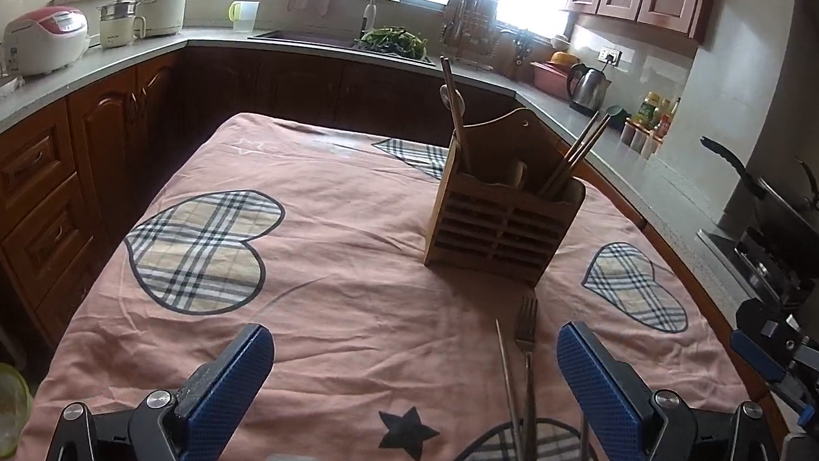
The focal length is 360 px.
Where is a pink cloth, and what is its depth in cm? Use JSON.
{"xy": [372, 330], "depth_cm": 29.9}
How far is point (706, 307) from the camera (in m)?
0.437
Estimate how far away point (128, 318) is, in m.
0.221
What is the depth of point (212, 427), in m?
0.067
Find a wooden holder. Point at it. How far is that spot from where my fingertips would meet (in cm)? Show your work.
Where the fingertips would meet: at (411, 316), depth ≈ 13.1 cm
Wooden holder: at (487, 226), depth ≈ 36.7 cm
Forward = object depth - fingertip depth = 36.7 - 13.1 = 23.6 cm
Right of the fingertips ≈ 8.0 cm
Down from the fingertips ≈ -3.2 cm
Straight-line distance = √(forward² + right² + down²) = √(23.6² + 8.0² + (-3.2)²) = 25.1 cm
